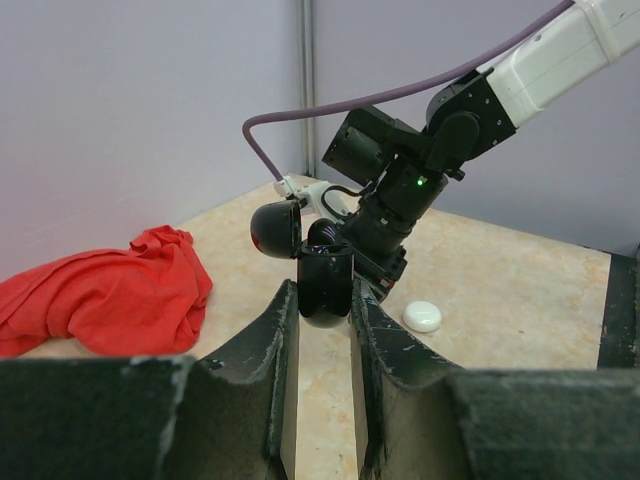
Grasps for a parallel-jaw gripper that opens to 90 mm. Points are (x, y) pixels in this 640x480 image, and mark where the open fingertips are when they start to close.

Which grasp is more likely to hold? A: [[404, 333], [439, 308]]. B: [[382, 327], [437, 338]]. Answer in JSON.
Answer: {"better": "A", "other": "slips"}

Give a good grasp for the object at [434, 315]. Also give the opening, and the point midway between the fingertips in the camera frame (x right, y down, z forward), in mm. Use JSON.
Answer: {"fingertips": [[395, 314], [447, 324]], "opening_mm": 69, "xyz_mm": [127, 104, 515]}

